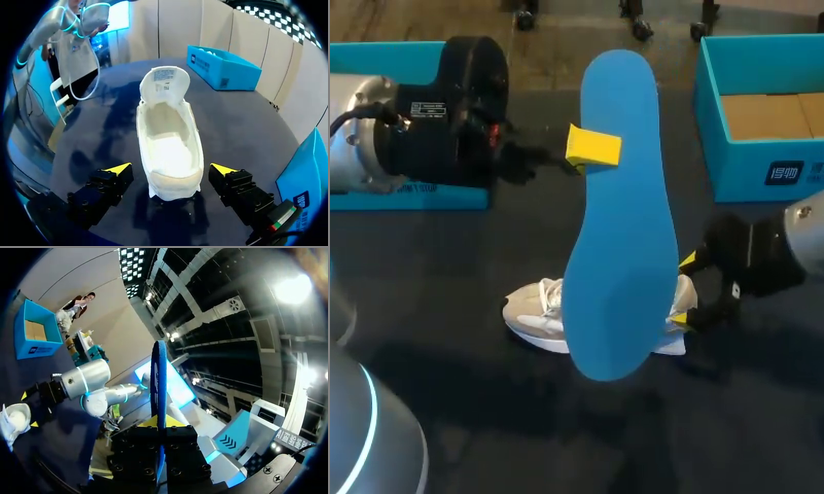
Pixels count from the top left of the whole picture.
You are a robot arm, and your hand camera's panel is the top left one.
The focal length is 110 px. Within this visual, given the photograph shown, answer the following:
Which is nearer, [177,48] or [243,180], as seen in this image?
[243,180]

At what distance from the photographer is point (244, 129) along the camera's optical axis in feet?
0.91

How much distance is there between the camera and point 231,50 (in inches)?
62.26

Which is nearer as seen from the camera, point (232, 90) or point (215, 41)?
point (232, 90)

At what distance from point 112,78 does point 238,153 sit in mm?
671

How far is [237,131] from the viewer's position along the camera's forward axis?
27.1 cm

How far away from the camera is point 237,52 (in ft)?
5.09

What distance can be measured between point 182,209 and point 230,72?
47.6cm

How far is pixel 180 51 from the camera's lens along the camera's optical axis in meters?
1.51

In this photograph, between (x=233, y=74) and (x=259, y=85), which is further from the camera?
(x=259, y=85)

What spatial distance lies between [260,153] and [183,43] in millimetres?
1860

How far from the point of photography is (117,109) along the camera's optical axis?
0.33 meters

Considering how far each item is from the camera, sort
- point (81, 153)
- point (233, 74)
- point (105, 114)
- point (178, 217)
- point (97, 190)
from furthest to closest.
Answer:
point (233, 74), point (105, 114), point (81, 153), point (178, 217), point (97, 190)

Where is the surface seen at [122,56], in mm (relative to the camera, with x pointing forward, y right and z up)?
(1556, -904, 1306)

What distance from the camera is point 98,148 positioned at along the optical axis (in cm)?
22.8

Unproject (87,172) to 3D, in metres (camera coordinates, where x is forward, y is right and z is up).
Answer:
(0.183, -0.199, -0.111)

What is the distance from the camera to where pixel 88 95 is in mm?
409

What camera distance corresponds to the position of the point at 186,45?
55.49 inches

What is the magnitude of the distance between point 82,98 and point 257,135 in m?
0.72

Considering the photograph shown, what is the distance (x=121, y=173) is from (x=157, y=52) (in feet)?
6.49

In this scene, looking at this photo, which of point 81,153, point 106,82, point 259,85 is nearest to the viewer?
point 81,153

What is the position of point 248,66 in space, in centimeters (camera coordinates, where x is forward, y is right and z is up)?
(33.5, 34.3, 26.7)

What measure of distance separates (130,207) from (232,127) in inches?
12.75
